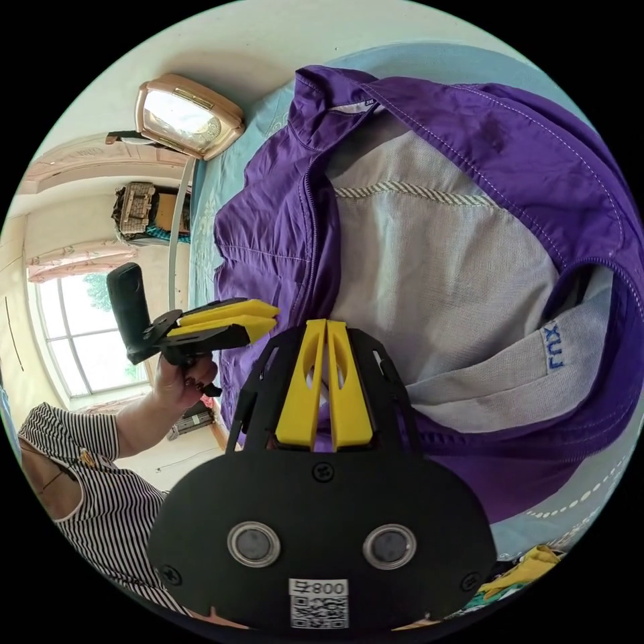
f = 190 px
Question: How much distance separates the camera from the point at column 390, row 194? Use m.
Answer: 0.11 m

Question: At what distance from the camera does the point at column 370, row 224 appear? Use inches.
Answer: 5 in

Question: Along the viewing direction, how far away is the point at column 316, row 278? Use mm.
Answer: 150 mm

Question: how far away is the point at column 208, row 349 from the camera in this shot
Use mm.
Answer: 139 mm

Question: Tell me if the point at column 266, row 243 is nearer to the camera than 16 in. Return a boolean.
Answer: true

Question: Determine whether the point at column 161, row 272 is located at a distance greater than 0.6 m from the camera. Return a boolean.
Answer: true

